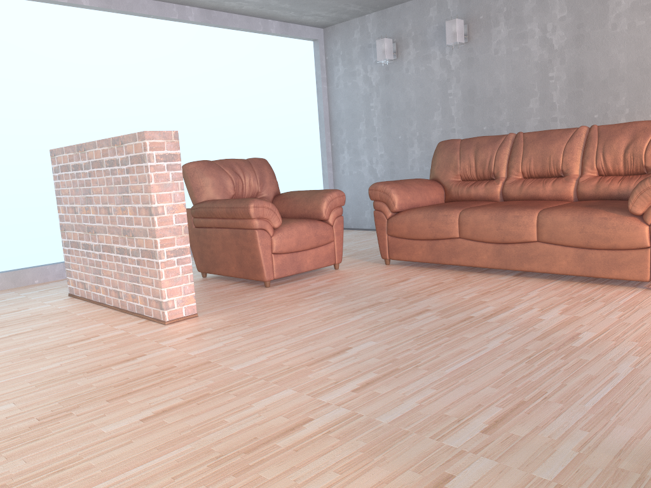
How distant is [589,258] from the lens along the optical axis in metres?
3.31

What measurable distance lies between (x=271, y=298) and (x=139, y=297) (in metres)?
0.80

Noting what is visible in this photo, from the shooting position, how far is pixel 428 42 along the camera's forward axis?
231 inches

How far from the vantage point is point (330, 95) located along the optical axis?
6.96 metres

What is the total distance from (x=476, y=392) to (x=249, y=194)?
3.00 metres

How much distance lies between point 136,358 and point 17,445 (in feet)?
2.65

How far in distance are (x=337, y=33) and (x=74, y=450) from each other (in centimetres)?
598

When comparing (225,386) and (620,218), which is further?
(620,218)

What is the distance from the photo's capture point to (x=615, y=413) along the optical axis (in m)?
1.72

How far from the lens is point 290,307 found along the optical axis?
332 cm

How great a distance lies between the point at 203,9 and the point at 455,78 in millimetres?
2650

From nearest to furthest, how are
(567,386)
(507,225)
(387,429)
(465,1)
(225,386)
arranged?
(387,429) → (567,386) → (225,386) → (507,225) → (465,1)

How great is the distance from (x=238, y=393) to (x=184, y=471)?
54cm

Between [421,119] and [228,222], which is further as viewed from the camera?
[421,119]

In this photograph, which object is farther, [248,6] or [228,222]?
[248,6]

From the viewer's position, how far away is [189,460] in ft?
5.30

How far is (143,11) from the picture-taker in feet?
17.3

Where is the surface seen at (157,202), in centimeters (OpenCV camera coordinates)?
(-91, -23, 305)

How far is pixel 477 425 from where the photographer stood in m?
1.70

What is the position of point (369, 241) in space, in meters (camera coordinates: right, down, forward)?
(0.46, -0.03, 5.90)

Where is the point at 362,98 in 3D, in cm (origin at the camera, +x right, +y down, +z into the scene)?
(44, -171, 660)

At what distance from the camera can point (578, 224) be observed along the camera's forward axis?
3309mm

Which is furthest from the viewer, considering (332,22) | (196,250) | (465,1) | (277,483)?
(332,22)
